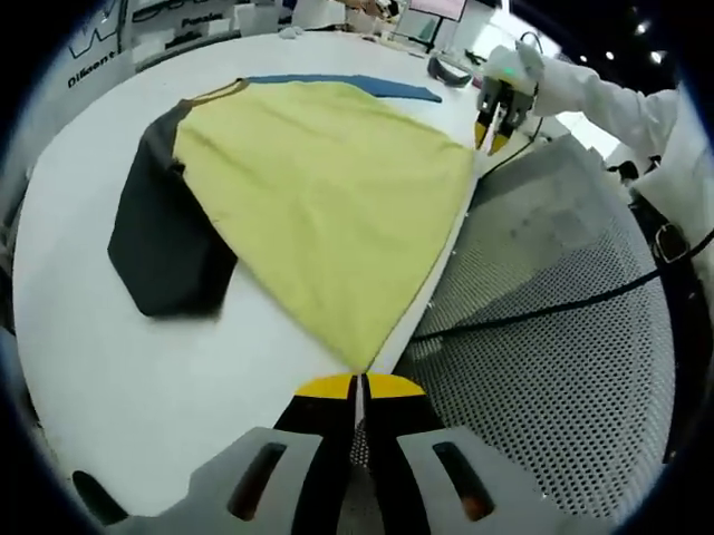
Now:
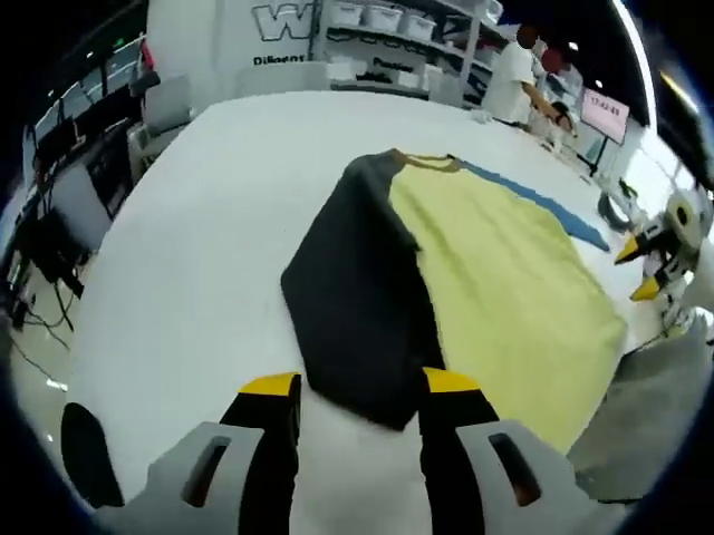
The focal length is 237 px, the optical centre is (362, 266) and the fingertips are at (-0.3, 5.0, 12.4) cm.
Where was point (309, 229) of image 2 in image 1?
[120, 203]
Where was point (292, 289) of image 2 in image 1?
[116, 253]
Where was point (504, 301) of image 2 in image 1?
[292, 169]
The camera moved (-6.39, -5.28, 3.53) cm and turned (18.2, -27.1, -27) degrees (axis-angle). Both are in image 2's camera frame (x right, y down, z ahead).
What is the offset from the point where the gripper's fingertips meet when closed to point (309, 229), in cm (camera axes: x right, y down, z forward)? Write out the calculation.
Same point in image 1: (120, 203)
Lens distortion: too large to triangulate
Depth by eye ≈ 21.0 cm
Right of the camera ≈ -4.8 cm
Down from the camera ≈ -3.4 cm
Offset = (right, down, depth) - fingertips = (-4.8, -3.4, 21.0) - (-0.3, 5.0, 12.4) = (-4.5, -8.4, 8.6) cm
Between the fingers? no
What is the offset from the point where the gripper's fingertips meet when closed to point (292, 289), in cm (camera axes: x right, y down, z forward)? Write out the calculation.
Same point in image 1: (116, 253)
Lens distortion: too large to triangulate
Depth by eye ≈ 16.6 cm
Right of the camera = (x - centre x) × depth / focal length = (292 - 362) × 16.6 / 237 = -4.9 cm
Down from the camera = (y - centre y) × depth / focal length = (289 - 266) × 16.6 / 237 = 1.6 cm
Offset = (right, down, depth) - fingertips = (-4.9, 1.6, 16.6) - (-0.3, 5.0, 12.4) = (-4.6, -3.4, 4.2) cm
Between the fingers? no
